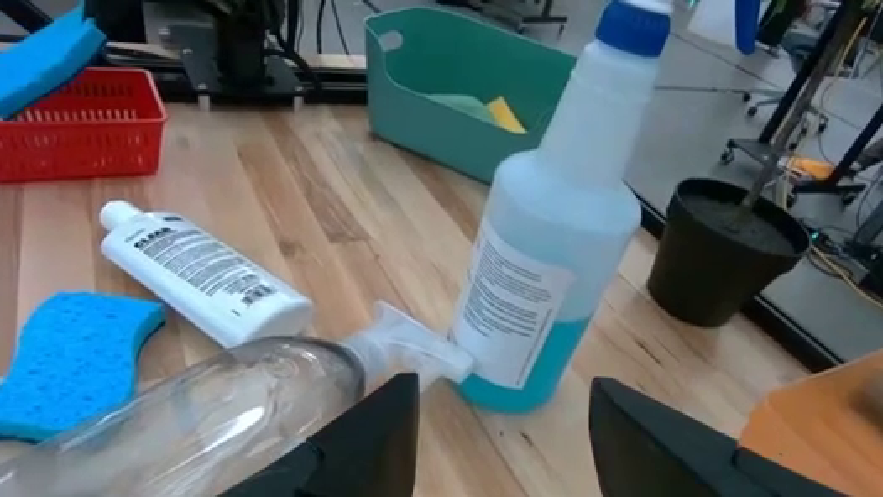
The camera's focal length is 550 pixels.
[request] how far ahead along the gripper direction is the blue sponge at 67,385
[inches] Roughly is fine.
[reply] 7in.
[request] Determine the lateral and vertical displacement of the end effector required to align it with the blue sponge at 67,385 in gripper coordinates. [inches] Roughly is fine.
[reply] Go 9in left and 4in down.
